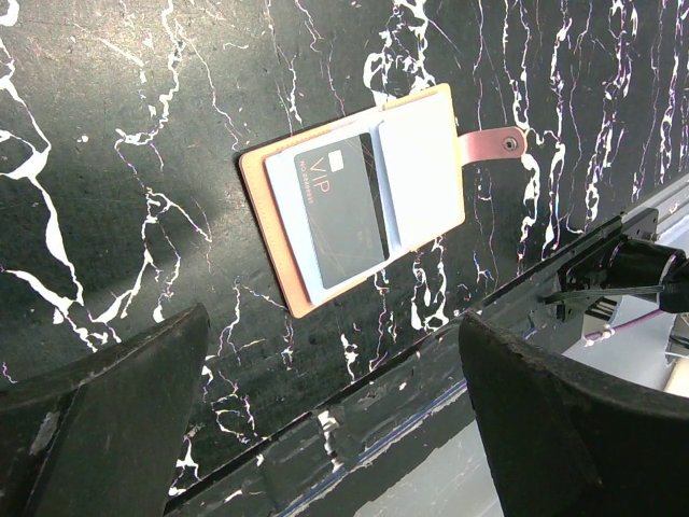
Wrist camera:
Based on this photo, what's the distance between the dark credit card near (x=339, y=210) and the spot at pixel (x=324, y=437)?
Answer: I'd say 0.174m.
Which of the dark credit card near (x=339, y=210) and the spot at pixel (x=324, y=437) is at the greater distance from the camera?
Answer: The spot at pixel (x=324, y=437) is further.
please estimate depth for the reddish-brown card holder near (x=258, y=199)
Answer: Estimated at 0.229m.
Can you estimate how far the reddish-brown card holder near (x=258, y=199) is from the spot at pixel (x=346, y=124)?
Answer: Just about 0.070m.
